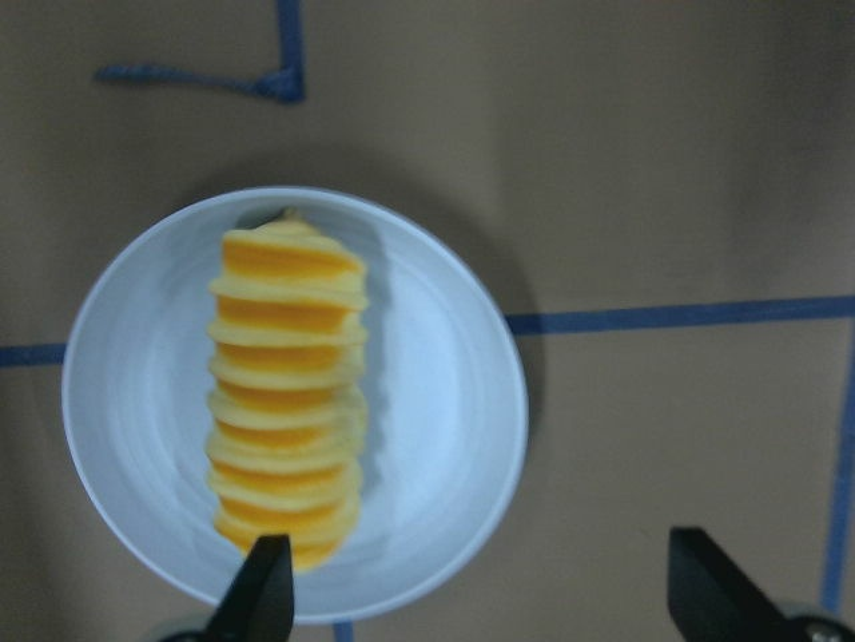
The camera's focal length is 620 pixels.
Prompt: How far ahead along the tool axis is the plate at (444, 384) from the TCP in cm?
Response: around 12.8 cm

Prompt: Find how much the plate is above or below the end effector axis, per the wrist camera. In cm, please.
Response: up 1.4 cm

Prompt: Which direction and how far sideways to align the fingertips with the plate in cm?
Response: left 0.6 cm

